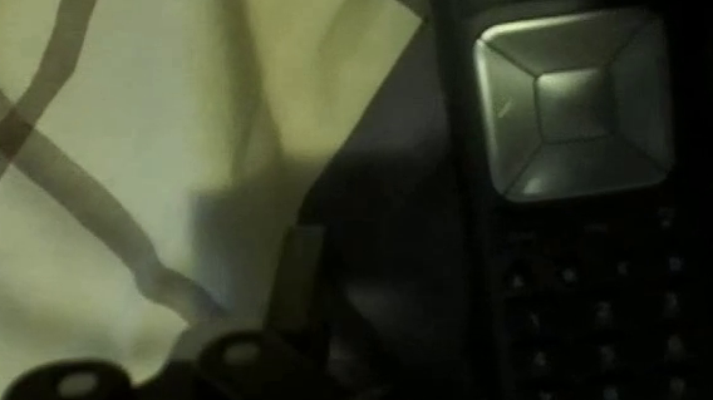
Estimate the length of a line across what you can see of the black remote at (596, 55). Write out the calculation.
Physical size ≈ 4.1 cm
Edge pixels: (444, 81), (682, 42)
Apparent size = √((682 - 444)² + (81 - 42)²) = 241 px
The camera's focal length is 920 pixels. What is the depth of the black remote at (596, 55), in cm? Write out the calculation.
Distance = focal length × physical size / apparent size = 920 × 4.1 / 241 = 15.7 cm
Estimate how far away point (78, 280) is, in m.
0.18
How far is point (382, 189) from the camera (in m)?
0.18
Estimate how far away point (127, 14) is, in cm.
17.5
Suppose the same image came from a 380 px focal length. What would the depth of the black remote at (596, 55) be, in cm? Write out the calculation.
Distance = focal length × physical size / apparent size = 380 × 4.1 / 241 = 6.5 cm
